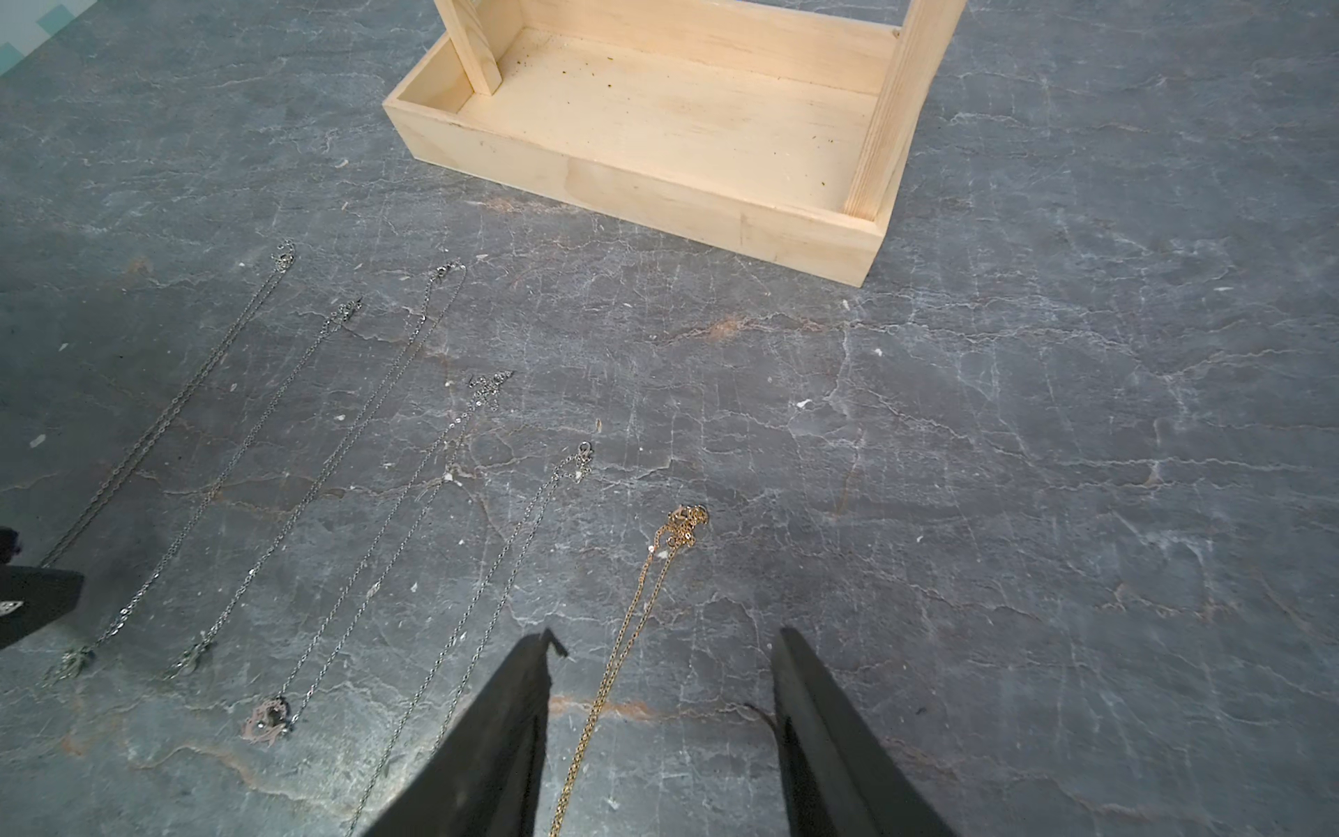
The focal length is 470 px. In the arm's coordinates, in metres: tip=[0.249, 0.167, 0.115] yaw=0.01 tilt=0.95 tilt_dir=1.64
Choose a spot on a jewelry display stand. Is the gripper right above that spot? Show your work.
Jewelry display stand: at (674, 123)
Where the gripper would land: (683, 670)
Offset right in the picture: about -0.001 m
Offset up in the picture: about 0.304 m
Picture right, in the arm's axes = (cos(yaw), sin(yaw)) = (cos(0.01), sin(0.01)) = (1.000, 0.010)
Picture up, in the arm's axes = (-sin(yaw), cos(yaw)) = (-0.010, 1.000)
Move = offset right * picture right + offset up * picture up = -0.001 * (1.000, 0.010) + 0.304 * (-0.010, 1.000) = (-0.004, 0.304) m
Target = tip + move = (0.249, 0.167) + (-0.004, 0.304) = (0.245, 0.471) m
Distance to move = sqrt((-0.004)^2 + 0.304^2) = 0.304 m
Lined up (within 0.02 m)? 0.304 >= 0.02, so no
